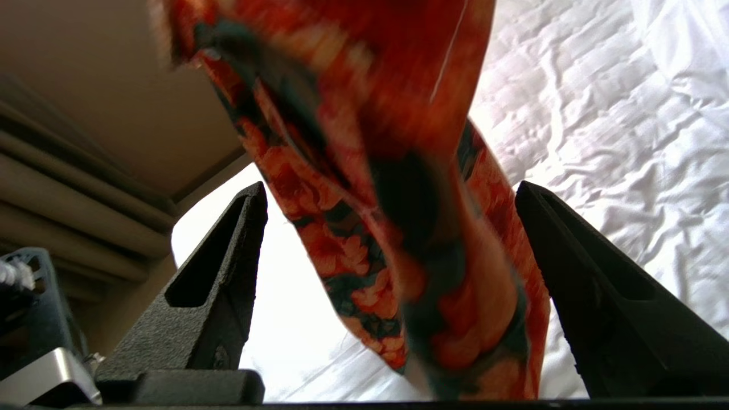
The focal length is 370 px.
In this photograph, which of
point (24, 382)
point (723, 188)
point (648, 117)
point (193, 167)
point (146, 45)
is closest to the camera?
point (24, 382)

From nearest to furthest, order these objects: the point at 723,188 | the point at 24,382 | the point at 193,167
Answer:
the point at 24,382 < the point at 723,188 < the point at 193,167

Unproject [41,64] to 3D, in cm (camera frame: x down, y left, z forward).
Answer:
(-45.1, 103.4, 115.3)

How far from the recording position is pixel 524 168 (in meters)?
0.73

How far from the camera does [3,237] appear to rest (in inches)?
44.39

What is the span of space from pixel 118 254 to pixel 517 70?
159.8 cm

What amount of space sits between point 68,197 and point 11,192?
15.2 centimetres

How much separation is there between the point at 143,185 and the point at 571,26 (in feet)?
5.33

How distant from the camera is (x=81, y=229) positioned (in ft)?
4.32

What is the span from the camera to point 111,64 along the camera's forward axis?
1.26 meters

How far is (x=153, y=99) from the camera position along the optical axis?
4.621 ft

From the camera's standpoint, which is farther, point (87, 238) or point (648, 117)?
point (87, 238)

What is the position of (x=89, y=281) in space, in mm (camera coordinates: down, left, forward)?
(319, 1160, 1515)

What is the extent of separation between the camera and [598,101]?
2.448 ft

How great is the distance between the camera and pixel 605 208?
644 millimetres

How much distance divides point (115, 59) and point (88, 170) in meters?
0.41

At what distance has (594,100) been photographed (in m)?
0.75

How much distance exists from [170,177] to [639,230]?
1713 mm

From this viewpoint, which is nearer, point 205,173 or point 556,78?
point 556,78

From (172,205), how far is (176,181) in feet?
0.40

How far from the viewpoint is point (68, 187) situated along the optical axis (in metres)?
1.24

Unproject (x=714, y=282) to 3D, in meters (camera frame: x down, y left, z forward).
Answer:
(0.117, -0.535, 0.549)

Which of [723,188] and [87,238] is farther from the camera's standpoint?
[87,238]
